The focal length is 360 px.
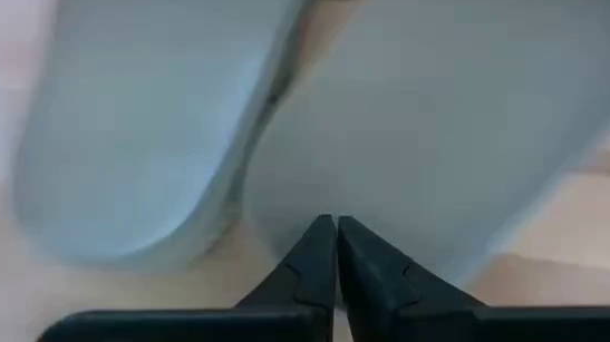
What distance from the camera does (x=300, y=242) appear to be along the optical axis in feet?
0.278

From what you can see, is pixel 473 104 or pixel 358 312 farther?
pixel 473 104

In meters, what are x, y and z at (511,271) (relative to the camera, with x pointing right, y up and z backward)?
(0.076, -0.037, -0.132)

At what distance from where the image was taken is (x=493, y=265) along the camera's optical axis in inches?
5.19

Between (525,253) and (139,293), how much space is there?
149 mm

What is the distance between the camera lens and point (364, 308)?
81mm

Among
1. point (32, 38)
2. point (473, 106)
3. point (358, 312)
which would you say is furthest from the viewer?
point (32, 38)

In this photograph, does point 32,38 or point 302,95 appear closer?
point 302,95

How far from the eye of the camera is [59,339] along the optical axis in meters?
0.034

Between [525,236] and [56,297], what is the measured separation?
0.609 ft

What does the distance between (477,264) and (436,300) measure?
3.21 inches

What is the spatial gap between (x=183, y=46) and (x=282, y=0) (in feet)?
0.138

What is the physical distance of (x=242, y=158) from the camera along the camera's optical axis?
0.449 ft

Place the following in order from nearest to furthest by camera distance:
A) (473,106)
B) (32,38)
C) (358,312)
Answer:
(358,312)
(473,106)
(32,38)

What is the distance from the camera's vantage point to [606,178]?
0.132 meters

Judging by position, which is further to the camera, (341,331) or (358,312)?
(341,331)

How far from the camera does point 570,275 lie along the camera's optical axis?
0.130 m

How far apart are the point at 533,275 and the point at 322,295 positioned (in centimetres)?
10.9

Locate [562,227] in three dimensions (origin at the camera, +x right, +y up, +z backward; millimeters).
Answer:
(95, -21, -132)

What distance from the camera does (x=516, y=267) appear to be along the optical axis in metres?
0.132

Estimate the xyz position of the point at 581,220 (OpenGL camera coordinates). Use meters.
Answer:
(0.103, -0.018, -0.133)

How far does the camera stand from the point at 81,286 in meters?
0.149

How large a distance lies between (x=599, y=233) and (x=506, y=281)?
0.039 m
